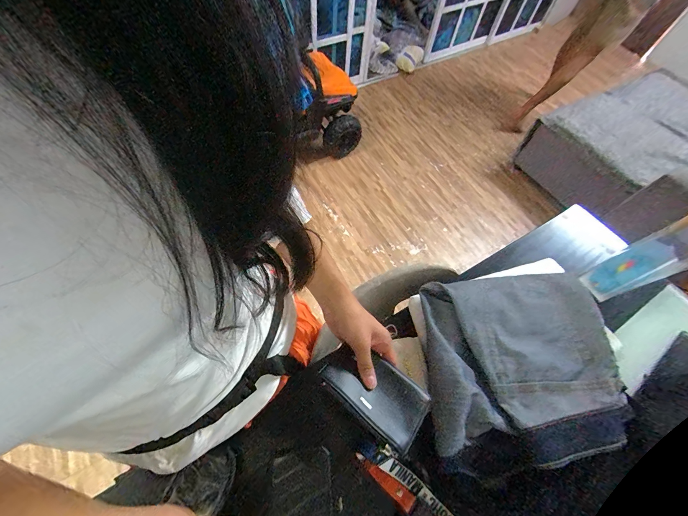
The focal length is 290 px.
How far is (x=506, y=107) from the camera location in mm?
2170

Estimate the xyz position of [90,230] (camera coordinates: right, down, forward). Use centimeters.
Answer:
(-11.0, -1.2, 12.7)

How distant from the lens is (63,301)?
0.128m

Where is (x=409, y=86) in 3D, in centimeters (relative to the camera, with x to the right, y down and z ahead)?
(50.9, -132.8, 227.2)

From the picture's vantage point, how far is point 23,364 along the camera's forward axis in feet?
0.421

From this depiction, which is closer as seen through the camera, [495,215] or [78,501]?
[78,501]

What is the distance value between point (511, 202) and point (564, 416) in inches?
62.75

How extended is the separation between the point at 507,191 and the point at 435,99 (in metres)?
0.940

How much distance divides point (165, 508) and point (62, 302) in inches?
10.12

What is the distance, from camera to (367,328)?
0.365 m

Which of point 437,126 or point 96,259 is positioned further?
point 437,126

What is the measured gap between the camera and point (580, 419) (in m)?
0.385

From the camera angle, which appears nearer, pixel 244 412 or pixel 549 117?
pixel 244 412

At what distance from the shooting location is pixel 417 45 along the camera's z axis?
2303mm

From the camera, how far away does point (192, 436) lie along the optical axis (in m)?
0.311

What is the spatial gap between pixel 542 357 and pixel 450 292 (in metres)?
0.157

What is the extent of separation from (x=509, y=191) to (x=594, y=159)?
398mm

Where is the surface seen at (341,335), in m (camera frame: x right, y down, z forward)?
(-0.003, 0.099, 0.375)

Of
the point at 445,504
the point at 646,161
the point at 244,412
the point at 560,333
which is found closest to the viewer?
the point at 244,412

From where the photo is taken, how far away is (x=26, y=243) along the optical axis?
0.116 m

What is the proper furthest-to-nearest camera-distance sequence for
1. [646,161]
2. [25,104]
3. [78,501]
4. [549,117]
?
[549,117]
[646,161]
[78,501]
[25,104]

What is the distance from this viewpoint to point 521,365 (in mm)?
425

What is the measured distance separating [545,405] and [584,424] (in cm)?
4.6
